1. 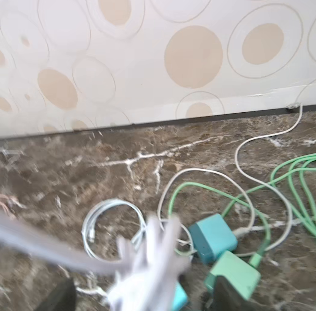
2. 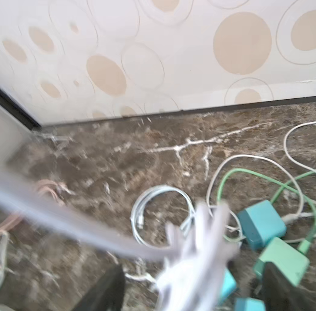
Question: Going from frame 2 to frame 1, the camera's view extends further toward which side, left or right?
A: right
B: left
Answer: A

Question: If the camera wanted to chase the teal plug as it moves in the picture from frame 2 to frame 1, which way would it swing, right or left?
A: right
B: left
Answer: B

